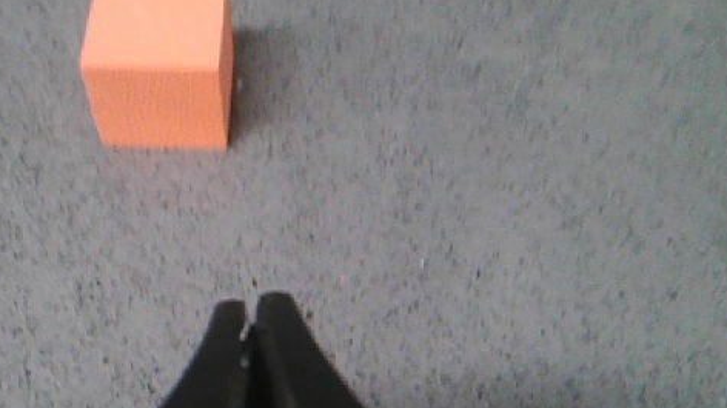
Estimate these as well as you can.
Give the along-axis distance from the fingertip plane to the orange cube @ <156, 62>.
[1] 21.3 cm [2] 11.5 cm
1
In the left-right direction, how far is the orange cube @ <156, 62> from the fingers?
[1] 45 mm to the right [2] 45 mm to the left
2
